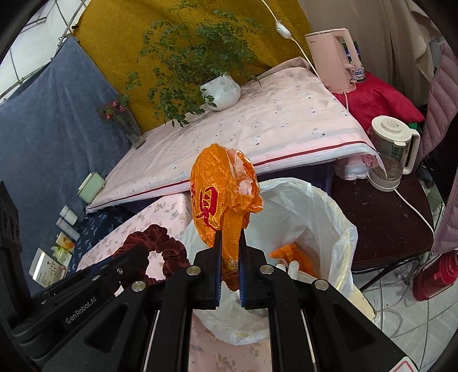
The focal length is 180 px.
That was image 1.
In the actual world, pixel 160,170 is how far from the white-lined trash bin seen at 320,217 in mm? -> 447 mm
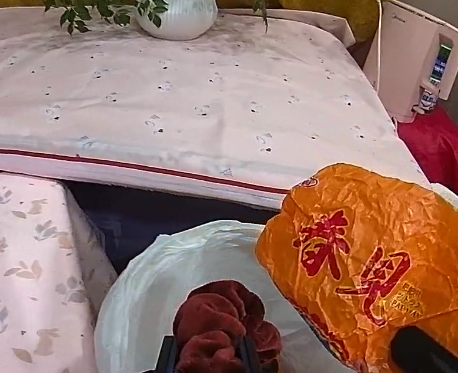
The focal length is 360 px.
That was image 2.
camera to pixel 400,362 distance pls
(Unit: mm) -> 125 mm
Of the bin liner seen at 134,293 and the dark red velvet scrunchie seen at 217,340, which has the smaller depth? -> The dark red velvet scrunchie
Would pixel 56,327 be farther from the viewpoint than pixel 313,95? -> No
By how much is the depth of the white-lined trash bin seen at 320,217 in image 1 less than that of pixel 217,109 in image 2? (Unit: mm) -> 217 mm
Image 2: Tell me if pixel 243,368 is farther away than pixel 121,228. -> No
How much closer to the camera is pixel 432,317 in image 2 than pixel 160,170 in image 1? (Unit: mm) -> 379 mm
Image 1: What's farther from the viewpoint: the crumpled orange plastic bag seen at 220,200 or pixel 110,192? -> Pixel 110,192
